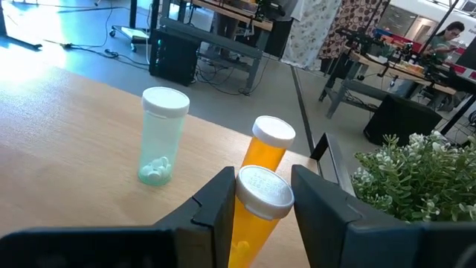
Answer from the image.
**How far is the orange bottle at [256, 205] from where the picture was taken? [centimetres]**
9.4cm

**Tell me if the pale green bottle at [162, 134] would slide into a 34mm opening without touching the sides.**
Yes

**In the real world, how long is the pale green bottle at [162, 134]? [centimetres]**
6.5cm

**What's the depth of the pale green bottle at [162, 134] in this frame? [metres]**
0.141m

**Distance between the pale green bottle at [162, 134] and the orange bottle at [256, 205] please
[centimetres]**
7.6cm

